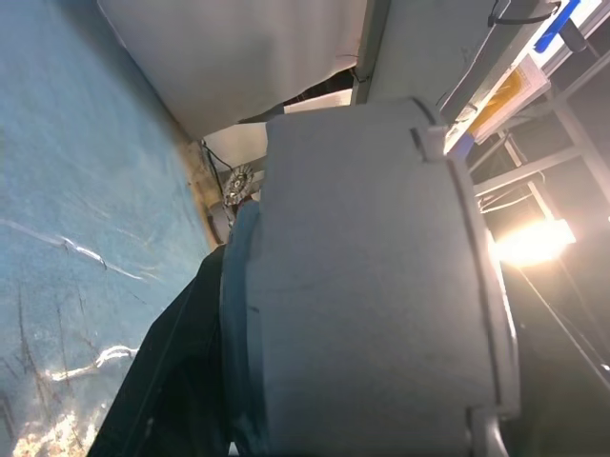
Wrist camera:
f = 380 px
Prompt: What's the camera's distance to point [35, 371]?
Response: approximately 5.9 in

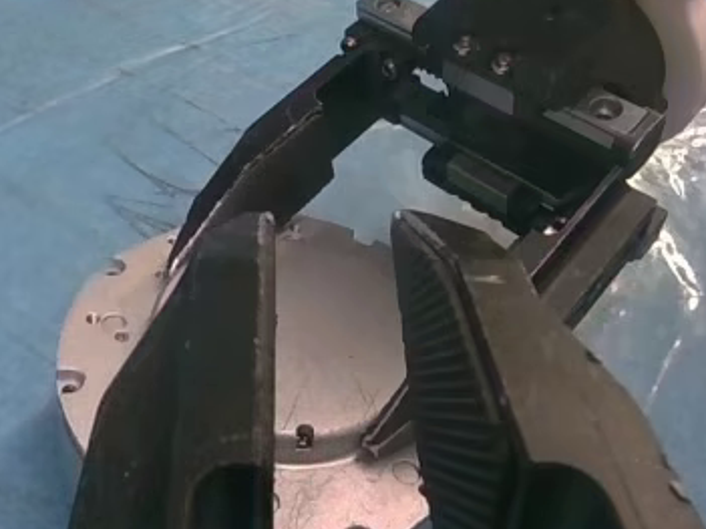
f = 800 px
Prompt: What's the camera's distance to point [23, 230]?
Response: approximately 9.1 in

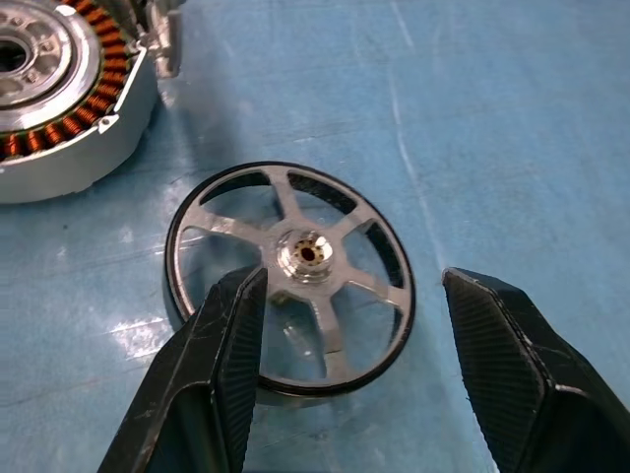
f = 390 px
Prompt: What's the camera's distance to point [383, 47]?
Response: approximately 7.9 in

